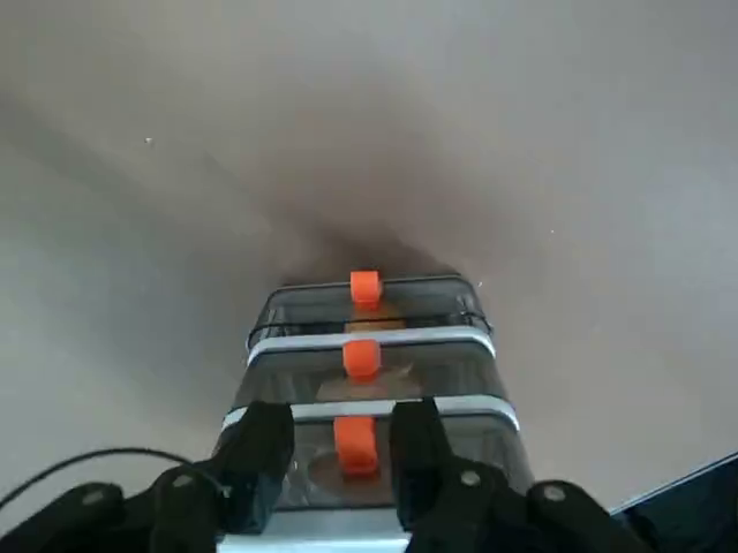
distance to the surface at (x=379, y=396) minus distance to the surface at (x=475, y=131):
-1.5 inches
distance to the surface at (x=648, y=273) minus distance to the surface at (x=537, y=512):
7.0 inches
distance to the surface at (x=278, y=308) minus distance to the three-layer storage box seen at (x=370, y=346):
2.2 inches
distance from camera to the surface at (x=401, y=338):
8.9 inches
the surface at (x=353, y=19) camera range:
8.1 inches
